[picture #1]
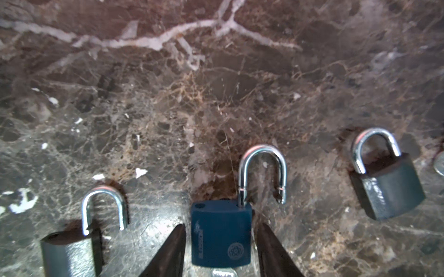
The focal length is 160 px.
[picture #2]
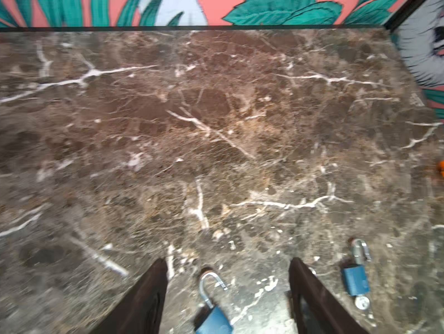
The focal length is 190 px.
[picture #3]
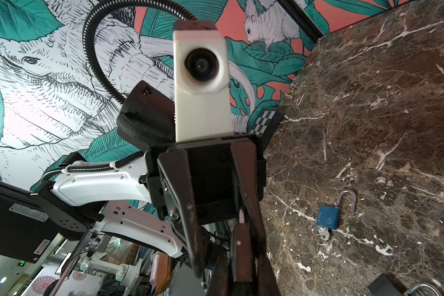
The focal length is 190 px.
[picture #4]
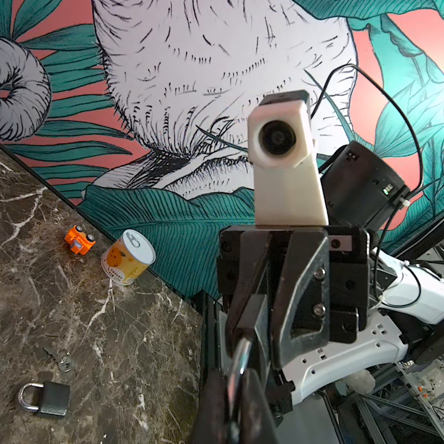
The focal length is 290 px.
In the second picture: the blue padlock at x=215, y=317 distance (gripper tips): 7.5 in.
